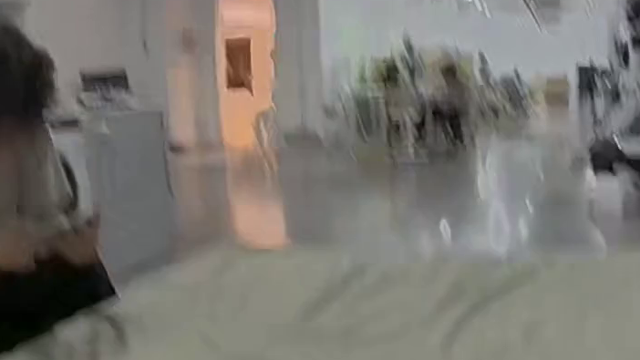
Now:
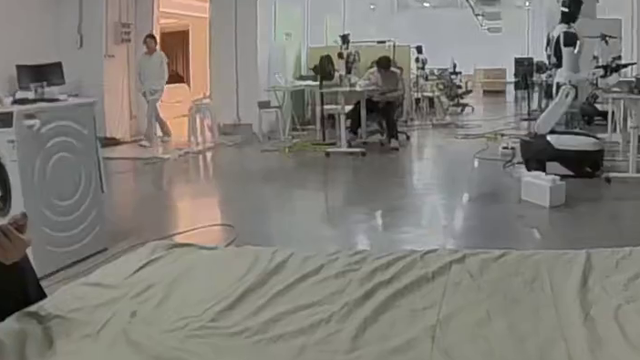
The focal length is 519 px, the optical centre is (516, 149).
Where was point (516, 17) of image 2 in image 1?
[576, 22]
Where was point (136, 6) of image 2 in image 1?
[199, 15]
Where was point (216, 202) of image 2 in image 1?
[282, 209]
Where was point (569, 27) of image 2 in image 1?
[635, 29]
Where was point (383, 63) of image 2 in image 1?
[448, 70]
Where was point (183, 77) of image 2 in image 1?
[247, 85]
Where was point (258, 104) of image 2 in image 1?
[323, 112]
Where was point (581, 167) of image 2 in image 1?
out of view
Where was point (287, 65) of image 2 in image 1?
[352, 73]
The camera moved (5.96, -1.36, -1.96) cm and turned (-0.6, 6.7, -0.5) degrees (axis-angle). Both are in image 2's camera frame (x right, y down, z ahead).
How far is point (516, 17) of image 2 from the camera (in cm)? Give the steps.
Match in image 1: (576, 22)
Lens distortion: small
Without the rotation = (576, 22) rotated by (0.6, -6.7, 0.5) degrees = (516, 17)
Disparity in x = 516 − 516 = 0 px, too small to triangulate
Depth ≈ 783.1 cm
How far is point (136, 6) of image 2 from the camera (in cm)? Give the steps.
Match in image 1: (199, 15)
Lens distortion: too large to triangulate
Depth ≈ 626.0 cm
